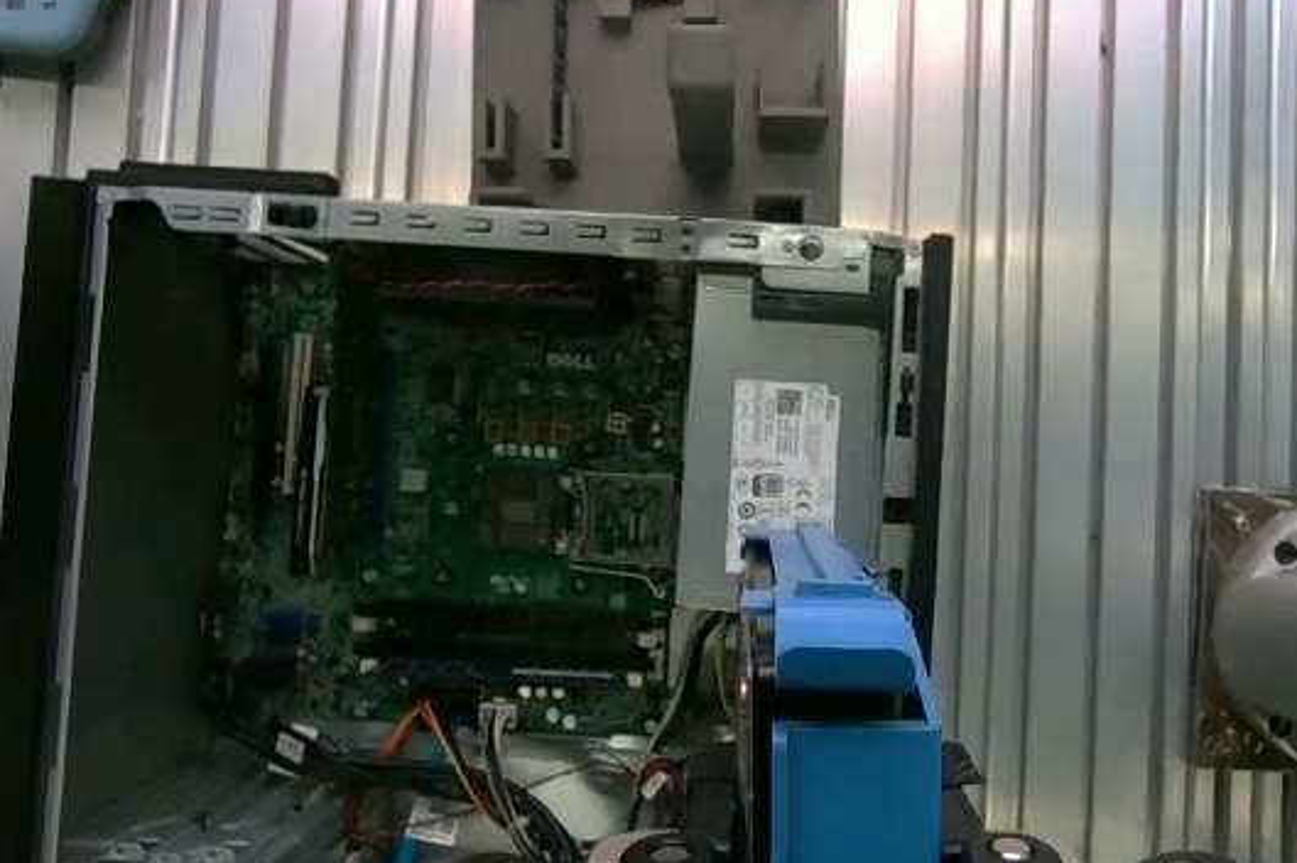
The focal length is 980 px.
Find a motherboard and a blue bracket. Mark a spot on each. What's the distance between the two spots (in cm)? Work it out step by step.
Motherboard: at (457, 474), depth ≈ 52.8 cm
Blue bracket: at (854, 756), depth ≈ 11.8 cm
Offset across the image ≈ 17.6 cm
Depth offset = 52.8 - 11.8 = 41.0 cm
Distance = sqrt(offset across the image^2 + depth offset^2) = sqrt(17.6^2 + 41.0^2) = 44.6 cm
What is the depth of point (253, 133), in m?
0.55
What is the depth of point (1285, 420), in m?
0.57
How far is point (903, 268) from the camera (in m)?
0.39
